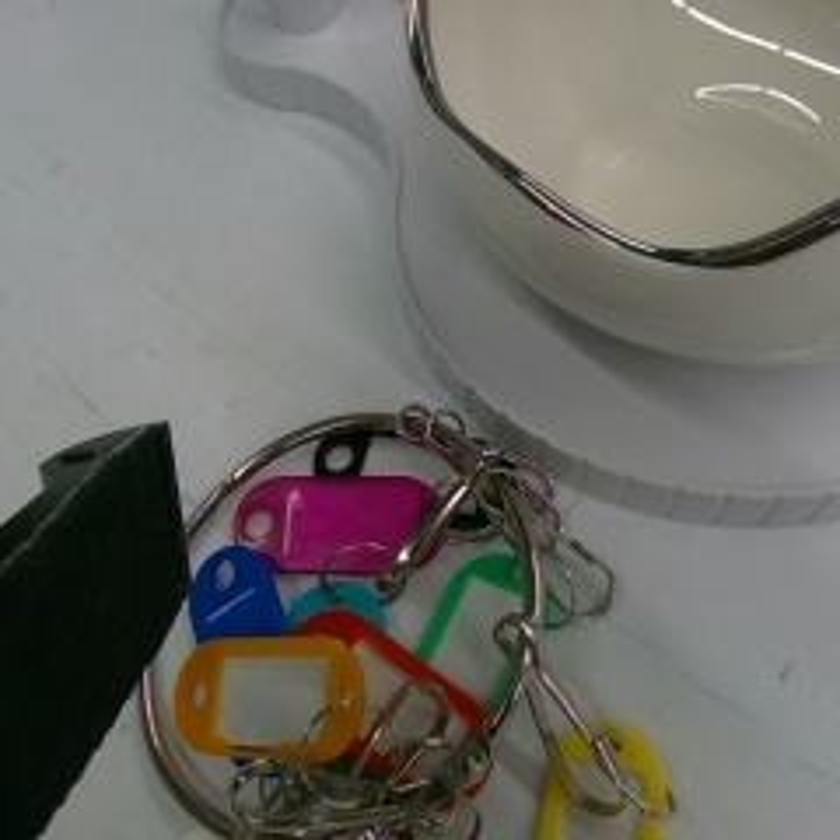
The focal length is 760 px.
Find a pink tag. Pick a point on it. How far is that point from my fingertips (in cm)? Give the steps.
Where the fingertips would meet: pixel (521, 463), depth ≈ 11.2 cm
Pink tag: pixel (334, 523), depth ≈ 16.6 cm
Forward = object depth - fingertip depth = 16.6 - 11.2 = 5.4 cm
Right of the fingertips ≈ -3.7 cm
Down from the fingertips ≈ 1.6 cm
Total distance = sqrt(forward^2 + right^2 + down^2) = sqrt(5.4^2 + (-3.7)^2 + 1.6^2) = 6.7 cm
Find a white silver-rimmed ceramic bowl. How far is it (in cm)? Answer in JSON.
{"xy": [775, 180], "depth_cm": 18.8}
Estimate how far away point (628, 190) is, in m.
0.193
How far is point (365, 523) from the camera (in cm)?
16.5
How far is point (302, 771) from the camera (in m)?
0.133
